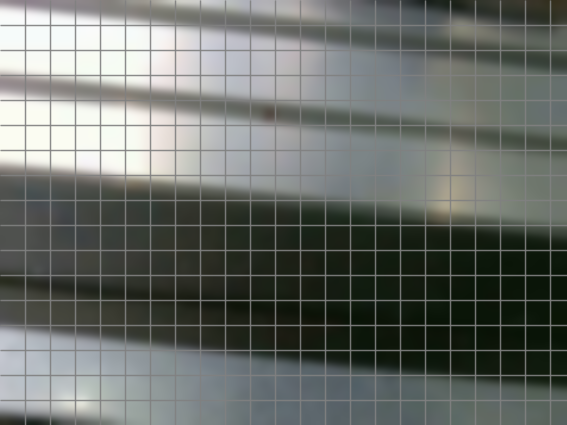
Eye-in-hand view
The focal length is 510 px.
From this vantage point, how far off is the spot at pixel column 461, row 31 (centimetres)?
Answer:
23.8 centimeters
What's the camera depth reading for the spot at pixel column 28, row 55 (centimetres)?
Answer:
21.9 centimeters
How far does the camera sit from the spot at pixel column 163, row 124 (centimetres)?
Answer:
22.1 centimeters
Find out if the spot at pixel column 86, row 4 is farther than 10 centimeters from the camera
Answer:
Yes
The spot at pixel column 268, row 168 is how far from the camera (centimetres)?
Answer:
22.1 centimeters
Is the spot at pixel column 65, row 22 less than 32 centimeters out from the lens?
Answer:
Yes
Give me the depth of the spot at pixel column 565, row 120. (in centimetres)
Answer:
23.5 centimeters
